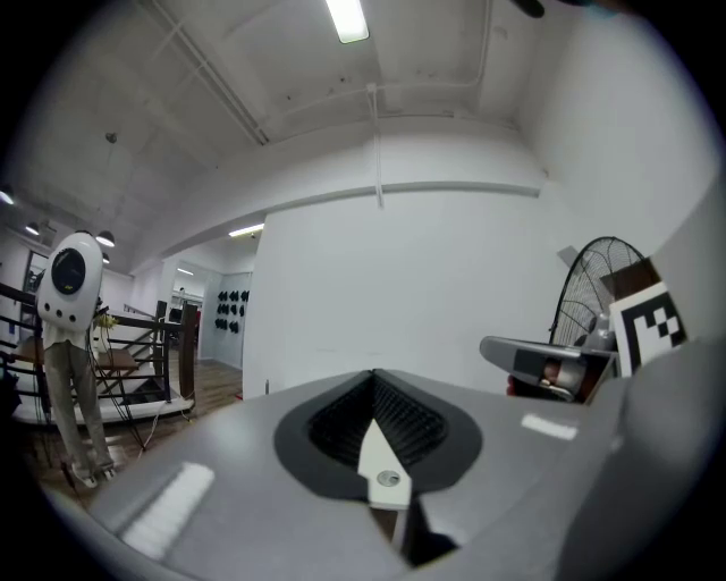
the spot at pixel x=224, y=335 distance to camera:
364.3 centimetres
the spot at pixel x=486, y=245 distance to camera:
88.5 centimetres
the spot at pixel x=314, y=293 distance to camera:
105.1 centimetres
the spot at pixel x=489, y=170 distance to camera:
93.5 centimetres
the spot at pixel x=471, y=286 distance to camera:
85.7 centimetres
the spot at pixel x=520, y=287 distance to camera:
78.4 centimetres
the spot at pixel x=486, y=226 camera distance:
91.0 centimetres
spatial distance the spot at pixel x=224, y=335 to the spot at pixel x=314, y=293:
441.6 centimetres
